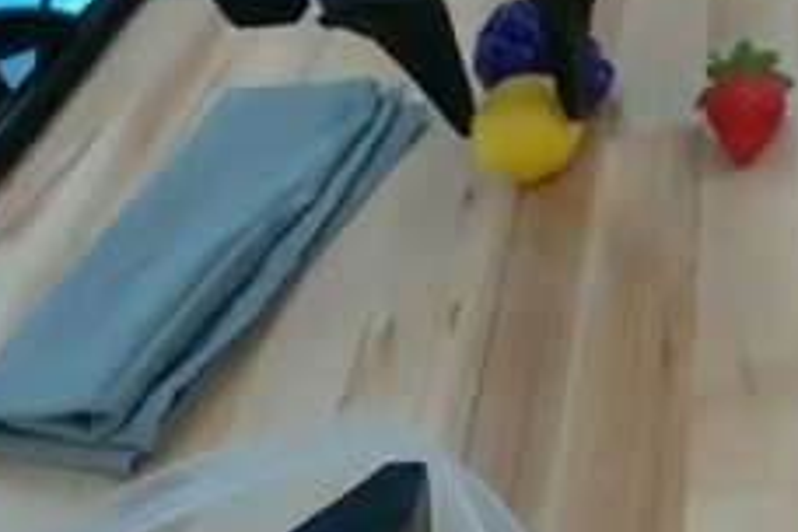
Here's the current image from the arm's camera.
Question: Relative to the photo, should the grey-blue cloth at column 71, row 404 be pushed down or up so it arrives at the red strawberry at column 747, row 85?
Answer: up

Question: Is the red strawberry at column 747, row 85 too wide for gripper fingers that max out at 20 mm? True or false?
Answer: true

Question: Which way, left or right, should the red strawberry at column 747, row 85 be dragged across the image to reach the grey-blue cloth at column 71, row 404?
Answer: left

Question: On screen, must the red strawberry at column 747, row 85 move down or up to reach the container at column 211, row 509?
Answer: down

